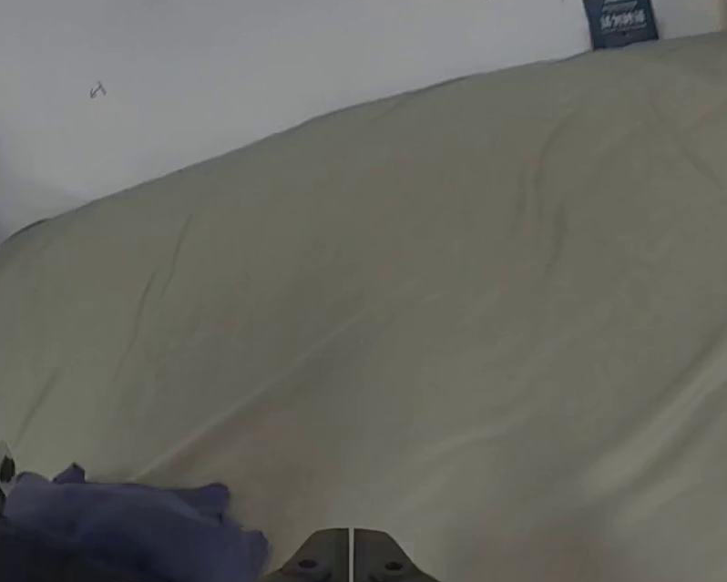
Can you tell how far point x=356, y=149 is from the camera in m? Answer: about 0.797 m
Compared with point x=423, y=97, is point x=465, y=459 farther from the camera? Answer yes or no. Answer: no
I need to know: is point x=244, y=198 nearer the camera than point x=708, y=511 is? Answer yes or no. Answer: no
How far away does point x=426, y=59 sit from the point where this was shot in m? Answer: about 1.117 m
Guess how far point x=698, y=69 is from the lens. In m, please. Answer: about 0.672 m
